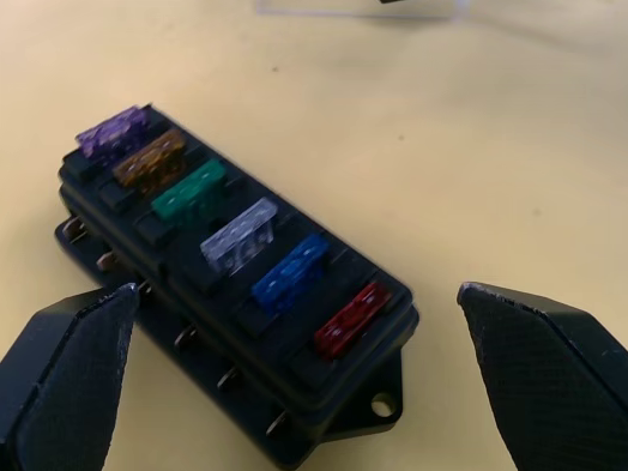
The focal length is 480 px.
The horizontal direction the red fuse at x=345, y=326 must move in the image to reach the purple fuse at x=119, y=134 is left.
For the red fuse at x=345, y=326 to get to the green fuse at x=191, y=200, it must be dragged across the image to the left.
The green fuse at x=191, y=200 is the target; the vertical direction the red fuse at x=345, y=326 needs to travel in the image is up.
